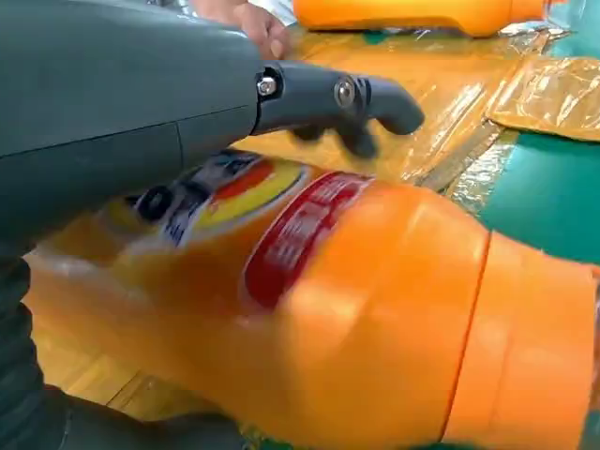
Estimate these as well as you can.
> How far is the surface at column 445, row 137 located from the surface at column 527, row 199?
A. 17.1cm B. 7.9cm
B
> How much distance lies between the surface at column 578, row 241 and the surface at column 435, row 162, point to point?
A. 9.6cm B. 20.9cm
A
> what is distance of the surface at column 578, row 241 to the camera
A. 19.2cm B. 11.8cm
A
